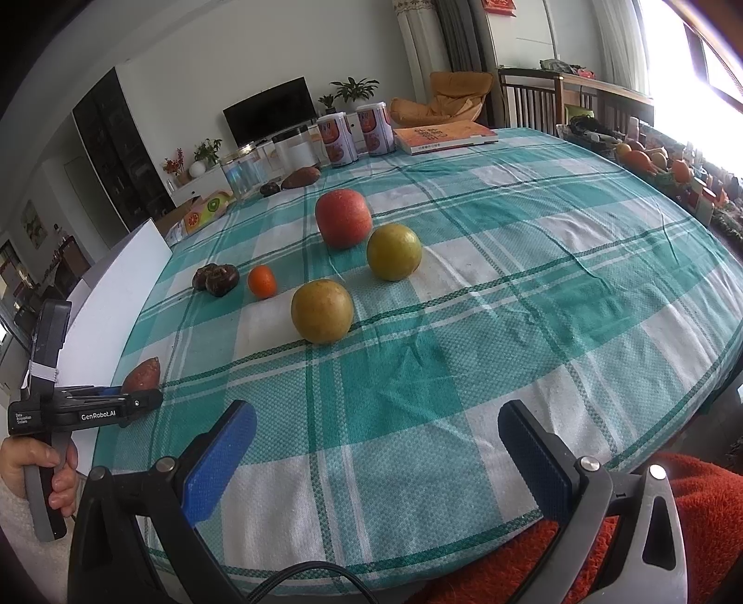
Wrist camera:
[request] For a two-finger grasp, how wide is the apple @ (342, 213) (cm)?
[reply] 5.5
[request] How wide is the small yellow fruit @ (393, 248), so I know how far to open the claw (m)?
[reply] 0.048
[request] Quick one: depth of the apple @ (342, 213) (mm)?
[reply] 275
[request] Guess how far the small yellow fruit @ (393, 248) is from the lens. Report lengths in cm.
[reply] 23.4
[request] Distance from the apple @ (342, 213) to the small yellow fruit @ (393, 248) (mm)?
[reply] 80
